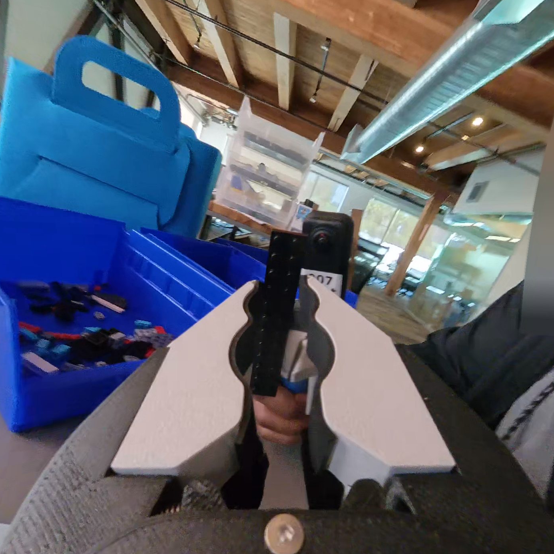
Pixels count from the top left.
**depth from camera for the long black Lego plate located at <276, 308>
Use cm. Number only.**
14.9

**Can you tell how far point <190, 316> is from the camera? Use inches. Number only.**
15.7

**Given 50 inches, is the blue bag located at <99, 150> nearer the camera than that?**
yes

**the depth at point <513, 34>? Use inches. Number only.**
85.3

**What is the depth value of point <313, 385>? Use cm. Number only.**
18.4

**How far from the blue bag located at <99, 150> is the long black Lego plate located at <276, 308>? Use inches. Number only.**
20.7

